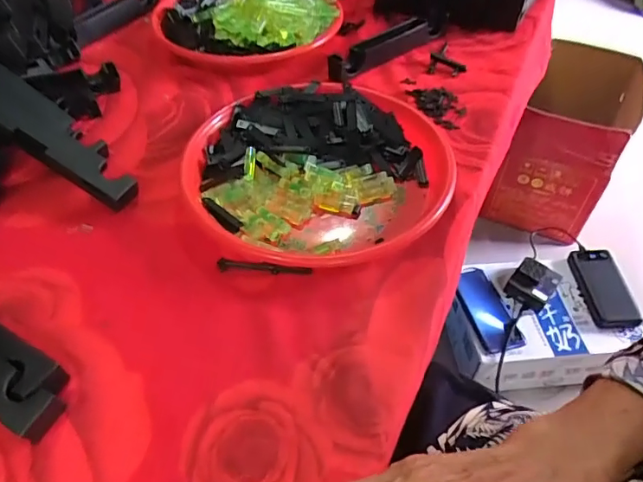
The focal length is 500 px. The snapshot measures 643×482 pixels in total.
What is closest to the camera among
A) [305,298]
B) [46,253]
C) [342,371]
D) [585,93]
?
[342,371]

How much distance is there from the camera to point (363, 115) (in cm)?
50.3

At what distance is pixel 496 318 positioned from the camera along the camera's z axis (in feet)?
2.738

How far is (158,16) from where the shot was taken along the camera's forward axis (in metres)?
0.663

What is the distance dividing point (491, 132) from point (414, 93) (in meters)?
0.104

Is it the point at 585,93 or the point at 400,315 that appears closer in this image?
the point at 400,315

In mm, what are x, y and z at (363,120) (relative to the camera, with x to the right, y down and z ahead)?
(41, -120, 498)

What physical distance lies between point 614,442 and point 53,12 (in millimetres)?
728

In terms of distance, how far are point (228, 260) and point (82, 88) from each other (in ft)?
0.949

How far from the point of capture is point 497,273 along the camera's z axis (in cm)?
92.7

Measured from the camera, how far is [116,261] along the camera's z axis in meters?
0.430

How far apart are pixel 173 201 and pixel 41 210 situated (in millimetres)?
124

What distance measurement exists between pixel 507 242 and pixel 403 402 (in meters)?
0.894

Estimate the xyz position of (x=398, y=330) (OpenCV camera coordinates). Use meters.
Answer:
(0.060, 0.069, 0.385)

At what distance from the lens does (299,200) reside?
454 mm

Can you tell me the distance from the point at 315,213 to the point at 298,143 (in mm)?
85

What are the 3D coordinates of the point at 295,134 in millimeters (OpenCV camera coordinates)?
(-26, -107, 502)

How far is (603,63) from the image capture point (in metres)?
1.242

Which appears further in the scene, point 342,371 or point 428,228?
point 428,228

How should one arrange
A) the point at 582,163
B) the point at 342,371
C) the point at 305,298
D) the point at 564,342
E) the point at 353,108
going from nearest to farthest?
the point at 342,371 → the point at 305,298 → the point at 353,108 → the point at 564,342 → the point at 582,163

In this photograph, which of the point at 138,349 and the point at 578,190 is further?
the point at 578,190

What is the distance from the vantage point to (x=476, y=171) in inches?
19.60

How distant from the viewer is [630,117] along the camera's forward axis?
3.736 ft
